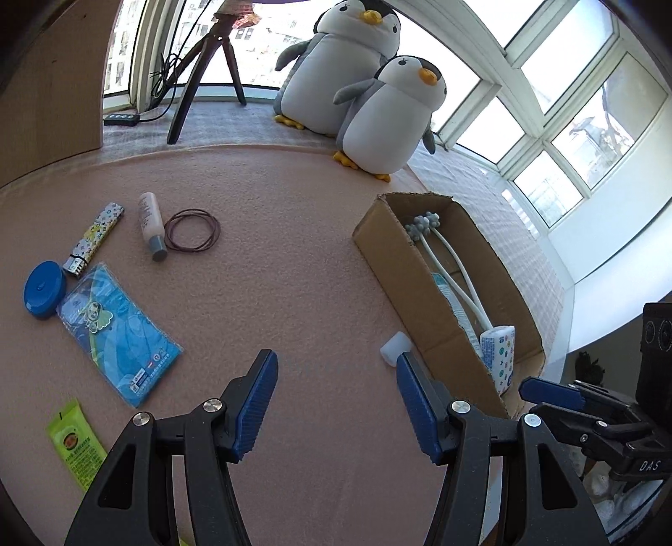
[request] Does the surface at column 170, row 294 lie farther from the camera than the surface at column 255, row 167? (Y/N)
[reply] N
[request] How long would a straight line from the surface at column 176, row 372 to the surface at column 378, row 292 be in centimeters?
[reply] approximately 20.2 cm
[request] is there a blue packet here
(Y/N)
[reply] Y
